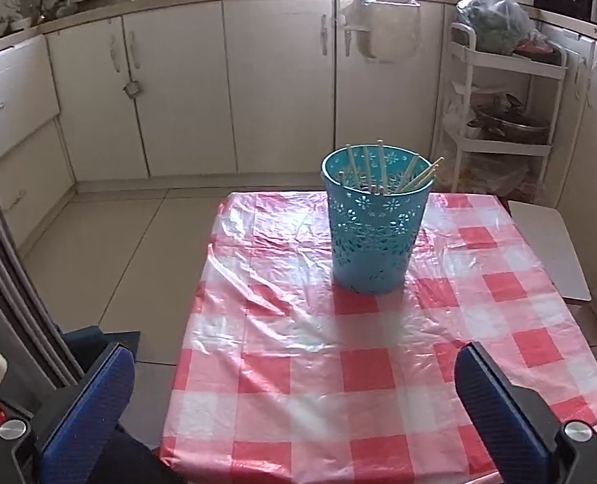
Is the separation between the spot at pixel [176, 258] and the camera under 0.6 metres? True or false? false
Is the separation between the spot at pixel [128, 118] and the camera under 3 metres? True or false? true
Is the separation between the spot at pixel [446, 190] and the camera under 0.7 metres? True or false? false
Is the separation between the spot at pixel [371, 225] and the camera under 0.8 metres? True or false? true
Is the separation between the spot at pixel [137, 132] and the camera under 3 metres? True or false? true
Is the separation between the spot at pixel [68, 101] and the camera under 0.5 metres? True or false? false
